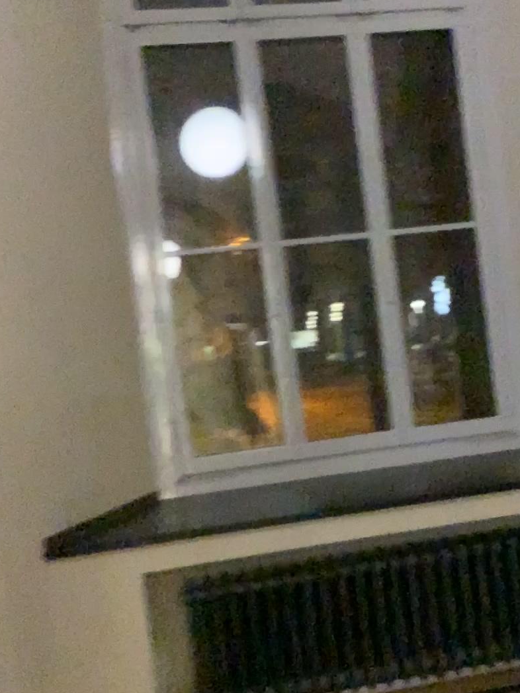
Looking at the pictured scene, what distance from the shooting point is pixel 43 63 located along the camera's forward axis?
14.2ft

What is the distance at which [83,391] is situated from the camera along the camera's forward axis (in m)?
4.34

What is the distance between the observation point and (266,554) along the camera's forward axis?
3906 mm

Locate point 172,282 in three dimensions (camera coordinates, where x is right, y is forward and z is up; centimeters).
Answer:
(-41, 499, 30)

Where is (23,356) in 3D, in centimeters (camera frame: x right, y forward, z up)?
(-85, 387, -4)

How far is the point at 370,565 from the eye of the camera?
405 cm

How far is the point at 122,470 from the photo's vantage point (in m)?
4.65

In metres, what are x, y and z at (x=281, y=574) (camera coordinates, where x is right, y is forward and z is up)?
(0.08, 4.00, -0.86)

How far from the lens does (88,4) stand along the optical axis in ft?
15.8

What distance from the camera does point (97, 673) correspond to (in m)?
3.84

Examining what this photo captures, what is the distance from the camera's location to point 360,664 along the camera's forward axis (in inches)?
161

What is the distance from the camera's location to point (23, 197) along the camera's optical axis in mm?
4020
